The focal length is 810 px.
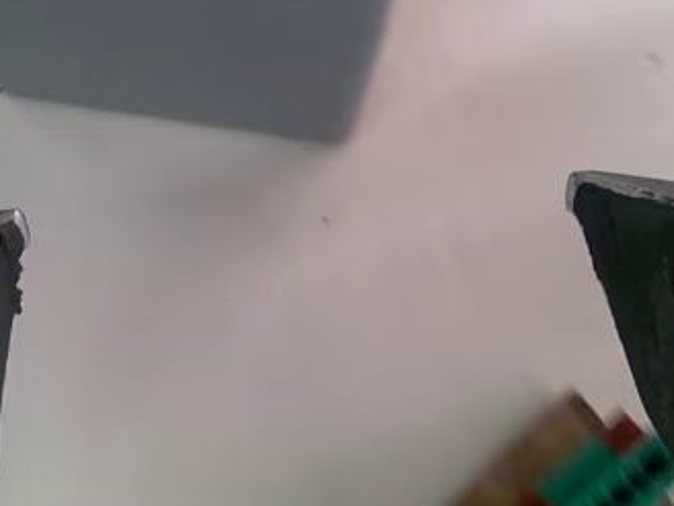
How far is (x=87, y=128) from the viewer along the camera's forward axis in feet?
0.505

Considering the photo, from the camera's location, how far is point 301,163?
15.7 centimetres

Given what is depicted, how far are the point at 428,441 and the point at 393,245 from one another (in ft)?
0.114

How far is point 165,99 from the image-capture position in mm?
147

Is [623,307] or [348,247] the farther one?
[348,247]

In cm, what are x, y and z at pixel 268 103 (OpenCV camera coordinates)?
(-1.2, -2.7, 14.4)

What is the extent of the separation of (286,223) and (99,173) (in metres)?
0.037

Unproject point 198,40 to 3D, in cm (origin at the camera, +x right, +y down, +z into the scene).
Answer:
(-2.2, -3.4, 12.6)

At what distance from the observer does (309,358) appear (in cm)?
14.4

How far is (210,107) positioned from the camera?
0.149 meters

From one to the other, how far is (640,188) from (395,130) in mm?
73

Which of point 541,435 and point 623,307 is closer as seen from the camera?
point 623,307

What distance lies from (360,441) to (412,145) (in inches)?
2.23

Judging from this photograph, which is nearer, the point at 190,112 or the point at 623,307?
the point at 623,307

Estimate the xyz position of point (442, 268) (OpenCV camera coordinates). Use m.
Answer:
(0.019, 0.003, 0.152)

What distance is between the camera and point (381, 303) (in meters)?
0.149

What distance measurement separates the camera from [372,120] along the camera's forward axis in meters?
0.161

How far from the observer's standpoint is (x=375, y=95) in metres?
0.162

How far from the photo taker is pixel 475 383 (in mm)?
145

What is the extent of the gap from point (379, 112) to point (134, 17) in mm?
57

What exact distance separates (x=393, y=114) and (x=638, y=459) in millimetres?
74
